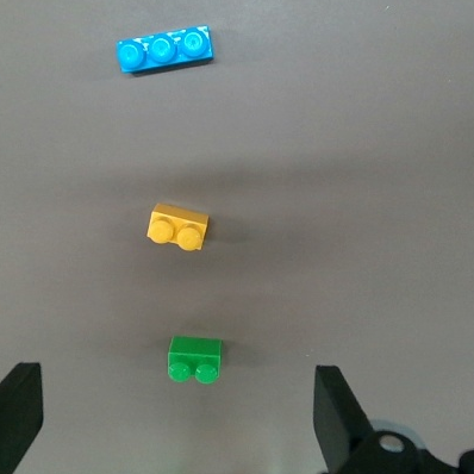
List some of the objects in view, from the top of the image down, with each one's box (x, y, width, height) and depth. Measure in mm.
1. blue toy brick: [117, 25, 96, 48], 447 mm
2. yellow toy brick: [148, 204, 60, 47], 500 mm
3. green toy brick: [168, 336, 54, 49], 555 mm

